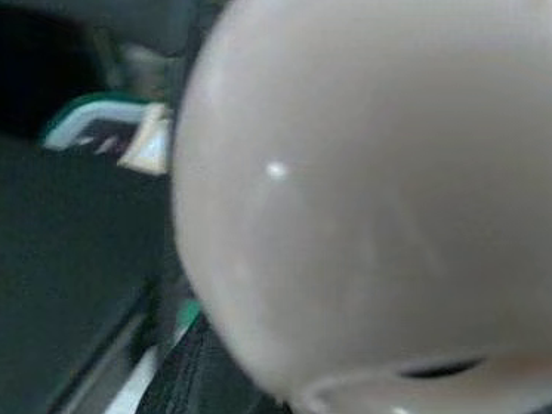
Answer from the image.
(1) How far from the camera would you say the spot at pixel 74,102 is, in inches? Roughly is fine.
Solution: 39 inches
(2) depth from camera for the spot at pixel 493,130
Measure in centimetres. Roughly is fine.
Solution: 6 centimetres
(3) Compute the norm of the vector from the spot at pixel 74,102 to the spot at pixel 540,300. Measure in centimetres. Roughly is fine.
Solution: 100 centimetres
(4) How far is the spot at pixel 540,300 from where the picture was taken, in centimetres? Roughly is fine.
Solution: 6 centimetres
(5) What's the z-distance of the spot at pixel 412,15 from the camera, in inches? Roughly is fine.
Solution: 3 inches
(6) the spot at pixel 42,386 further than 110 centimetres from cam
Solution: no
